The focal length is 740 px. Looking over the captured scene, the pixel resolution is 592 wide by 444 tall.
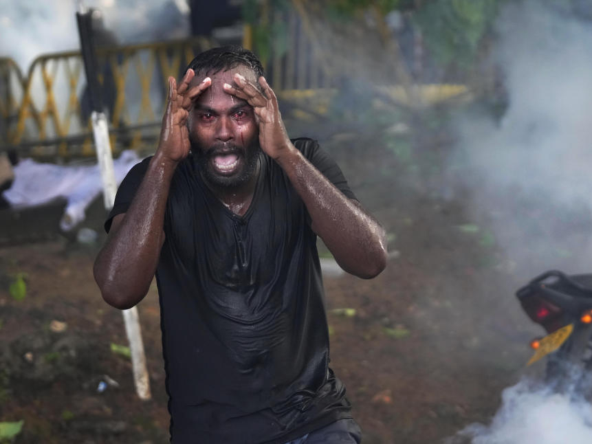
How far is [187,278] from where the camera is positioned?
2.38 m

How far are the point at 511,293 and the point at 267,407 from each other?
4125mm

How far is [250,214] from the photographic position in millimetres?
2428

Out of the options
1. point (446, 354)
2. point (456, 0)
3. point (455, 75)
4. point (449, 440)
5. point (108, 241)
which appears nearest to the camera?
point (108, 241)

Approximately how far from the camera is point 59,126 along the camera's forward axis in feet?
30.2

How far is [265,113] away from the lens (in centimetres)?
229

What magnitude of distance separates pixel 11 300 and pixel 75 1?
2.53 meters

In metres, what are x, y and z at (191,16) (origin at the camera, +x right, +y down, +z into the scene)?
(-1.57, -3.09, 11.19)

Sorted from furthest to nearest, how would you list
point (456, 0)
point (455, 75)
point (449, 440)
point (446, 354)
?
point (455, 75) → point (456, 0) → point (446, 354) → point (449, 440)

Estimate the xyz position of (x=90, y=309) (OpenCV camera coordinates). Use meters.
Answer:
(-1.55, 0.66, 5.61)

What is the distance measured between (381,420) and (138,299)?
2530 millimetres

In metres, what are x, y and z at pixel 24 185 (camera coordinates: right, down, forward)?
(-2.77, -0.37, 7.59)

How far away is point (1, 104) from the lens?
10.2m

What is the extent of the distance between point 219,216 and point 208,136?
0.26 m

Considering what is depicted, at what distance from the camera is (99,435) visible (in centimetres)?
431

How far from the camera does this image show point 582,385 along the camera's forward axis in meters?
3.71

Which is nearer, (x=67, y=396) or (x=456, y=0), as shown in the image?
(x=67, y=396)

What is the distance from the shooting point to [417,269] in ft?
21.3

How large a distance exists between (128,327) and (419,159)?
5.44 meters

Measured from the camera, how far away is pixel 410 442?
14.0 feet

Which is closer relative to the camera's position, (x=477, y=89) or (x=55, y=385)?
(x=55, y=385)

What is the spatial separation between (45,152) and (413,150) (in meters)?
4.68
